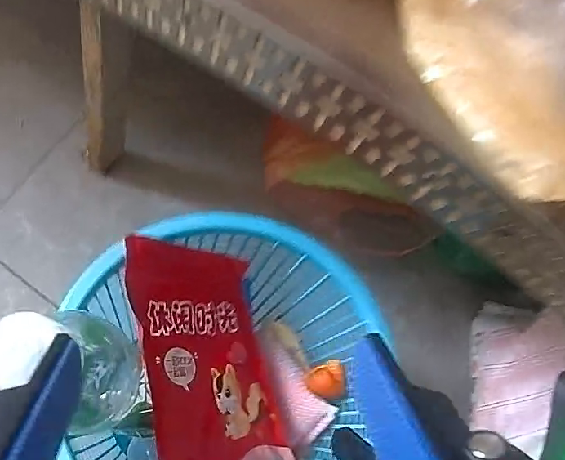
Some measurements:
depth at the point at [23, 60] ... 57.4 cm
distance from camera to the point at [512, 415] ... 48.8 cm
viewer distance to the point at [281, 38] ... 23.5 cm
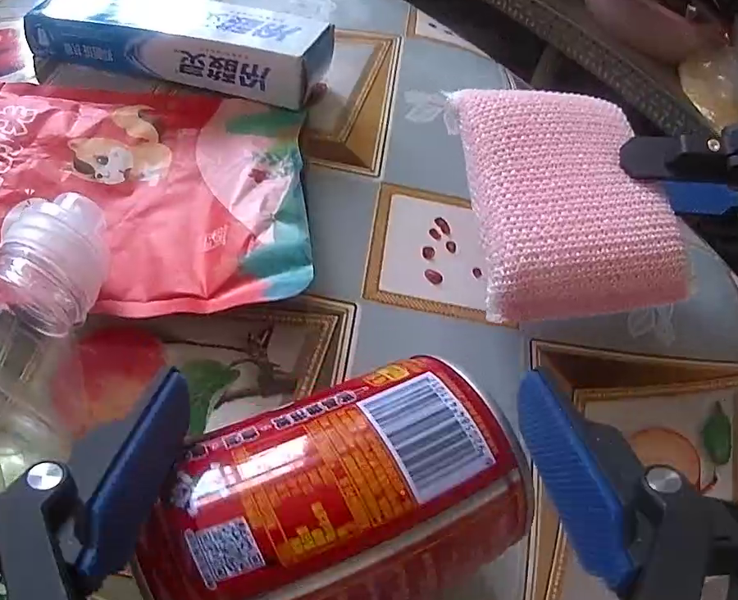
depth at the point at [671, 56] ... 61.3 cm
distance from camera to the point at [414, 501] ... 9.7 cm
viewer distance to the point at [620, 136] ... 18.7 cm
